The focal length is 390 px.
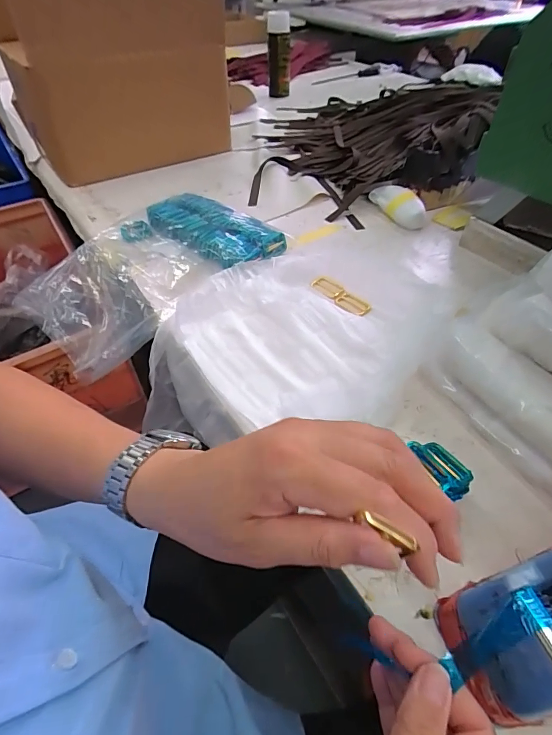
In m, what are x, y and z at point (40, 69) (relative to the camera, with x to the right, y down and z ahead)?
(-0.500, -0.635, 0.833)

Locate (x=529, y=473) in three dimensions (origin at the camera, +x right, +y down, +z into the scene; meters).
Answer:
(0.226, 0.095, 0.350)

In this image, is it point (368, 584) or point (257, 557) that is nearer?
point (257, 557)

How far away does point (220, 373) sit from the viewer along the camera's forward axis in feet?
1.43

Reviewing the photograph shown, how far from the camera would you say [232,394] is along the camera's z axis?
1.369 ft

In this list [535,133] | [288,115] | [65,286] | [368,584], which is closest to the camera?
[368,584]

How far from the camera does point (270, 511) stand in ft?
0.65

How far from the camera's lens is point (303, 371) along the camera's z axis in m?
0.43

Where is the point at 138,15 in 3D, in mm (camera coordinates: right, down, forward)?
(-237, -604, 672)

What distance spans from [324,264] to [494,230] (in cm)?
26.0

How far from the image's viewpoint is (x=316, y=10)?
1825 mm

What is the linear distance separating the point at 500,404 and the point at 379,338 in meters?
0.15

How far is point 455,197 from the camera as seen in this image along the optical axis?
27.55 inches

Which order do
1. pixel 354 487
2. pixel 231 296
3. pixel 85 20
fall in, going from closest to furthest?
pixel 354 487, pixel 231 296, pixel 85 20

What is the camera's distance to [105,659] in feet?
0.73

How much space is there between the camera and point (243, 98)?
3.590 ft

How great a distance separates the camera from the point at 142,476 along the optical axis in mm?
252

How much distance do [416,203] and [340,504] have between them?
1.972 feet

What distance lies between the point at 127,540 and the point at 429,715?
302 mm

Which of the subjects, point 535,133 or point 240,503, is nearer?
point 240,503

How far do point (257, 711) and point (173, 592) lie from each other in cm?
13.4

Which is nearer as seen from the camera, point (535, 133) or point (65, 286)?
point (535, 133)

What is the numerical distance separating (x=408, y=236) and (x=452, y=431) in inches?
14.81
